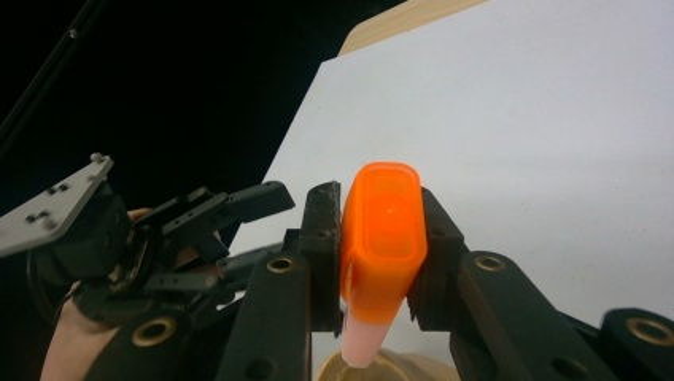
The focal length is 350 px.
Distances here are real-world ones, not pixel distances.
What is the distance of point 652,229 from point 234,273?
21.9 centimetres

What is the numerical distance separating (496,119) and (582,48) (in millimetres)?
73

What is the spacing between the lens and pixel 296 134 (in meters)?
0.54

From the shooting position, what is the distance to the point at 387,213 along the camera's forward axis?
74mm

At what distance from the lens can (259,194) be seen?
23.5cm

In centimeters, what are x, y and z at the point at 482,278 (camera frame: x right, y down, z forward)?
(2.8, 1.7, 6.5)

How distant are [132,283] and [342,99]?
0.36 metres

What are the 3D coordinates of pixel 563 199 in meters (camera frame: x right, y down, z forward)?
(0.140, 0.006, 0.211)

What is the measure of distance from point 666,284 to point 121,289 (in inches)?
11.03

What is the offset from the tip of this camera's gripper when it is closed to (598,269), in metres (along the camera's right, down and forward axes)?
(0.131, 0.036, 0.070)

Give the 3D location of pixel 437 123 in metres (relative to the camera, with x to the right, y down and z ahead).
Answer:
(0.095, -0.062, 0.322)

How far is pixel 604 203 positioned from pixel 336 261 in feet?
0.64

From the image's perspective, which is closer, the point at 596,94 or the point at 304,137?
the point at 596,94

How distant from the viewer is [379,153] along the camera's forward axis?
0.37 metres

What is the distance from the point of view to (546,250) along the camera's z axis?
20.6 cm

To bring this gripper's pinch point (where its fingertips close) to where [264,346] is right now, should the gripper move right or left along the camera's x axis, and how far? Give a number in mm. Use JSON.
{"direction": "left", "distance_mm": 19}

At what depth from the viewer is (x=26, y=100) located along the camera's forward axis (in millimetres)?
774

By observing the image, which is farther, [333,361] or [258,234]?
[258,234]

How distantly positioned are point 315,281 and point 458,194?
0.22 m

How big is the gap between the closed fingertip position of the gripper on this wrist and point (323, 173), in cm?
32.3

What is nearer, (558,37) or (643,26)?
(643,26)

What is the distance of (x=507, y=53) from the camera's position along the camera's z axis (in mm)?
296

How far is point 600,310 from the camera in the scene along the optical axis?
6.89 inches

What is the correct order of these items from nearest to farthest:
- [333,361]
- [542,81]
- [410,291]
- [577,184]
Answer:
1. [410,291]
2. [333,361]
3. [577,184]
4. [542,81]

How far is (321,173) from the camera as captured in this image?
0.43 metres

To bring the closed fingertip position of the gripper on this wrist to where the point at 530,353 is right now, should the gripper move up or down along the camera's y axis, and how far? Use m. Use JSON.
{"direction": "down", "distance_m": 0.016}

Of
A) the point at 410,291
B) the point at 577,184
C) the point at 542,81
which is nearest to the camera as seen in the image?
the point at 410,291
